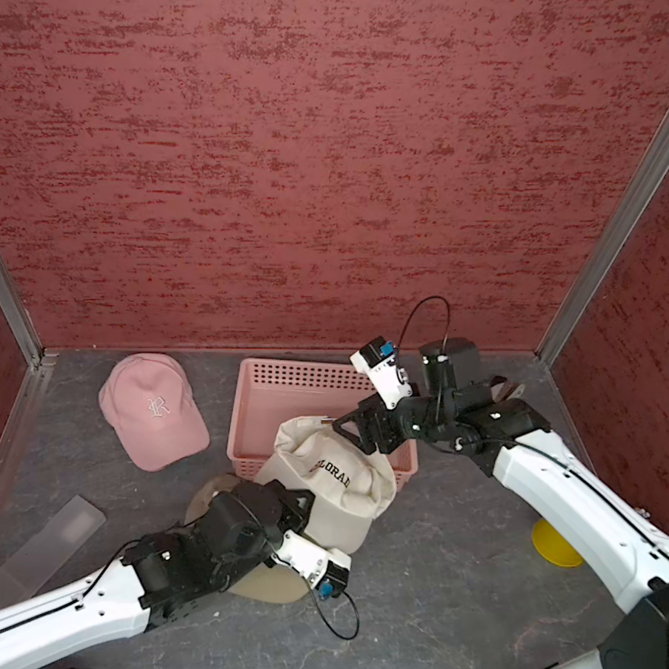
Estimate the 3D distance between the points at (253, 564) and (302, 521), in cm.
7.6
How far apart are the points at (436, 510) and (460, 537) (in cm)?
6.1
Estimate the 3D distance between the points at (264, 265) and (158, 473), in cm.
46.5
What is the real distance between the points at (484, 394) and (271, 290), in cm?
60.7
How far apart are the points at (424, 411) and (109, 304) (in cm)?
77.0
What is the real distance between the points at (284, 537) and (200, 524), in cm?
12.4
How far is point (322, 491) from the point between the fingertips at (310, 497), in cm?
2.0
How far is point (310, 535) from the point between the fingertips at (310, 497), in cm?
6.5
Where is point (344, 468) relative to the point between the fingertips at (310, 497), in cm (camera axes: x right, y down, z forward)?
5.2, -3.5, 4.1
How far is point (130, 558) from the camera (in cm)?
53.2
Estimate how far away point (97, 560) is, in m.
0.923
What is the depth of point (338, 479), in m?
0.765
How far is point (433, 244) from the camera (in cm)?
105.1
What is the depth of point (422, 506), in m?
0.993
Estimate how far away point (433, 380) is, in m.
0.646
